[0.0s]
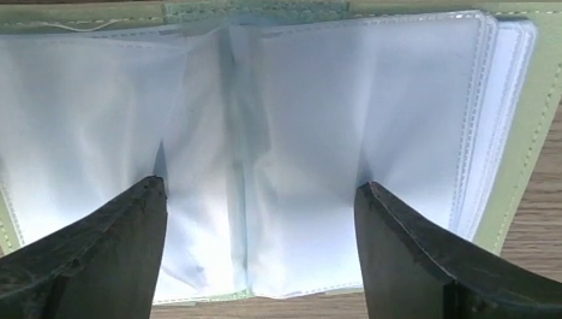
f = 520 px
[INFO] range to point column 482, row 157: 14.7 cm
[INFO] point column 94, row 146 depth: 13.7 cm
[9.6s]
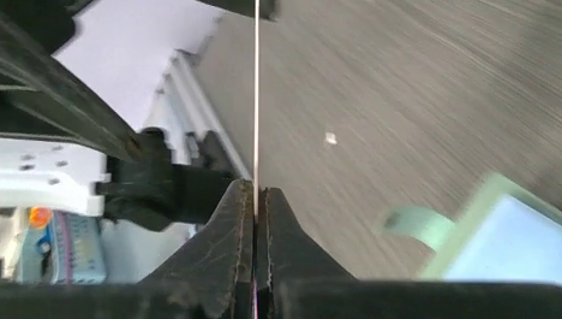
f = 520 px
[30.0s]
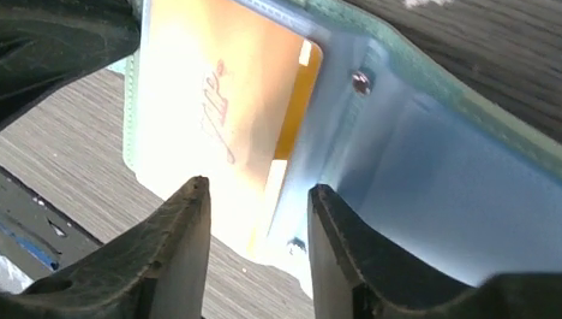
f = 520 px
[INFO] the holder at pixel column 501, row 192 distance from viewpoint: 11.8 cm
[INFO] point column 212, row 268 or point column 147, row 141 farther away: Point column 212, row 268
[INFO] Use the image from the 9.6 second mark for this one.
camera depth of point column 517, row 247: 27.4 cm
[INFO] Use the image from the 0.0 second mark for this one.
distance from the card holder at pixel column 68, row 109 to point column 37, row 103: 0.8 cm
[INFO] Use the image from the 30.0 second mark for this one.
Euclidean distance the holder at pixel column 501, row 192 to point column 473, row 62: 3.0 cm
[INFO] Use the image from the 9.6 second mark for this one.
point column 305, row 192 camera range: 48.2 cm
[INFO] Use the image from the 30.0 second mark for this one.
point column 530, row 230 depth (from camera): 11.8 cm
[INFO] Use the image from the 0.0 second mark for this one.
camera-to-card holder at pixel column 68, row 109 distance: 13.0 cm
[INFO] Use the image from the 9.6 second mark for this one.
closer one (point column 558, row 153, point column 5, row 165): Point column 558, row 153
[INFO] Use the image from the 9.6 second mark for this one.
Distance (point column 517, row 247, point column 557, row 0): 15.5 cm
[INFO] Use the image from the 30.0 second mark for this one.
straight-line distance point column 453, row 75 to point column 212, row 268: 14.5 cm
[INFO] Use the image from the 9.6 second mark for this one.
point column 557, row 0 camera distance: 31.4 cm
